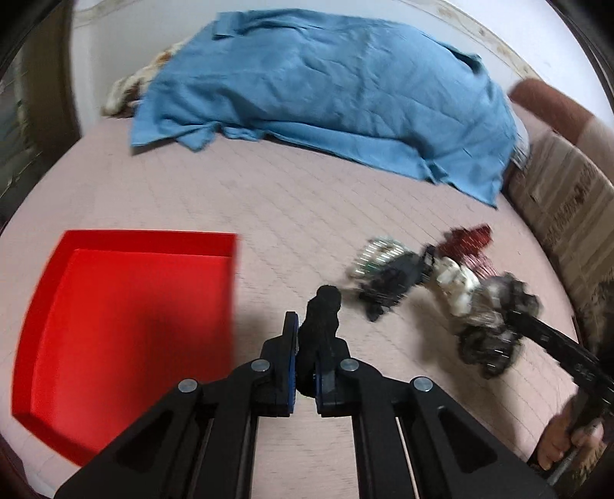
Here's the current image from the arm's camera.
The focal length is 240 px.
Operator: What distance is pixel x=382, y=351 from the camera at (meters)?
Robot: 0.210
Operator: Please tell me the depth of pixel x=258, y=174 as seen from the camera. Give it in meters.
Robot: 0.359
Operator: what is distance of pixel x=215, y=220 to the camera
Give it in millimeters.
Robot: 278
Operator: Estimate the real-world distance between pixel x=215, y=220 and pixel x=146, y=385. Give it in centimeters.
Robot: 20.5
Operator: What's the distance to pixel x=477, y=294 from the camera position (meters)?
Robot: 0.178
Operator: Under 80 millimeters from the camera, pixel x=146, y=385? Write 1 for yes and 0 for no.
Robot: 0
